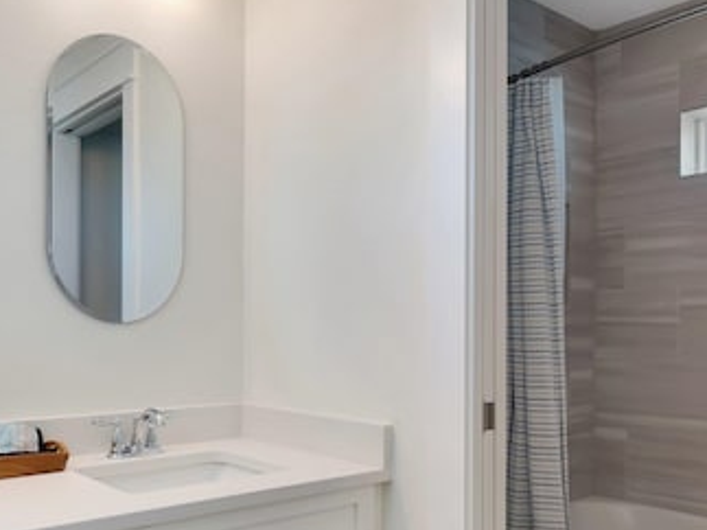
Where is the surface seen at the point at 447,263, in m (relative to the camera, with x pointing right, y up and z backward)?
(0.19, 0.00, -1.58)

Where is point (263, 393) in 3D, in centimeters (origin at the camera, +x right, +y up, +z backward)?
(-28, -39, -201)

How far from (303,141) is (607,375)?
1893 mm

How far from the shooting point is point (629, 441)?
307 centimetres

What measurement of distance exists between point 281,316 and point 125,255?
483 mm

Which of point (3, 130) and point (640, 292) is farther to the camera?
point (640, 292)

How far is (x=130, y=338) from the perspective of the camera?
1815 mm

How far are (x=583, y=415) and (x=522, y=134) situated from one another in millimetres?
1314

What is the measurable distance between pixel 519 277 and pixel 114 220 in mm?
1347

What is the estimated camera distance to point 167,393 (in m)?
1.88

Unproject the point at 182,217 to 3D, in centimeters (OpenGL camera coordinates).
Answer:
(-51, 14, -198)

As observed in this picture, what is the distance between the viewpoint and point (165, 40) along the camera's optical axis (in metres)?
1.98

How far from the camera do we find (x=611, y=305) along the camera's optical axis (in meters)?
3.18

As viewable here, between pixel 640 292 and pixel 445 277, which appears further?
pixel 640 292

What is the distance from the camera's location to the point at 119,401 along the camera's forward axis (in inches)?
69.5

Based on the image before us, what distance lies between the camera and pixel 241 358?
2081mm

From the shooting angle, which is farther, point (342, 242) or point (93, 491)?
point (342, 242)

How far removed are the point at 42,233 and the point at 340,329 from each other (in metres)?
0.82

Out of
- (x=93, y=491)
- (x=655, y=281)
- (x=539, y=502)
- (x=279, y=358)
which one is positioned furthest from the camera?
(x=655, y=281)

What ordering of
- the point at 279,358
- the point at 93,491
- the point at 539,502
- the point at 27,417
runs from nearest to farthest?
the point at 93,491 < the point at 27,417 < the point at 279,358 < the point at 539,502

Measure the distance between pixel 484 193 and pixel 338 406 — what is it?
646mm

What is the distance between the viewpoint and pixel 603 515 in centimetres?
294

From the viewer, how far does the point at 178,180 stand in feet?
6.52
